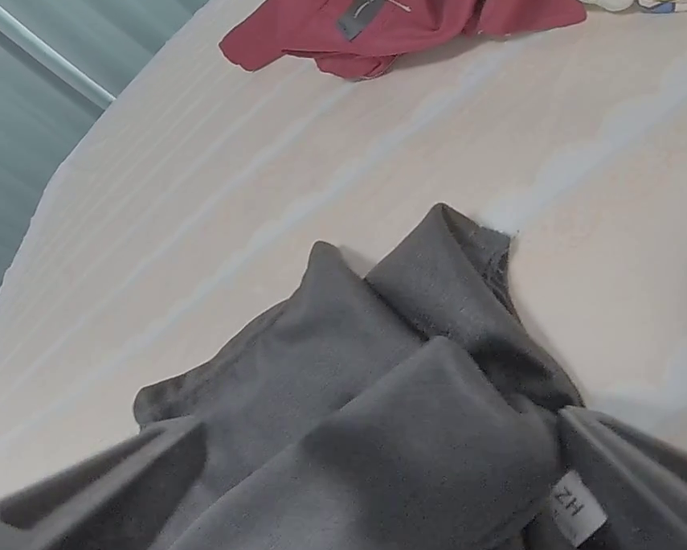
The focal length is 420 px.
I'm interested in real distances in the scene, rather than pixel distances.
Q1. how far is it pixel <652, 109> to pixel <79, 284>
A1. about 54.0 centimetres

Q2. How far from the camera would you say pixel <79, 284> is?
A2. about 44.9 centimetres

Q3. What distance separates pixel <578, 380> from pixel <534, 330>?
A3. about 2.0 centimetres

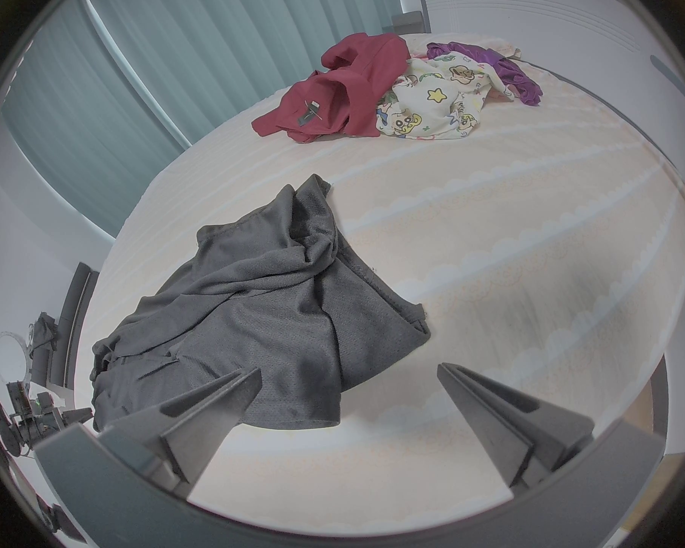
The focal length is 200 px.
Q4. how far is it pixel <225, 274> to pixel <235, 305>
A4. about 2.7 centimetres

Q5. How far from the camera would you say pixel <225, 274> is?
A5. about 15.2 centimetres

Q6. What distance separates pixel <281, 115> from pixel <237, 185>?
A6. about 13.9 centimetres

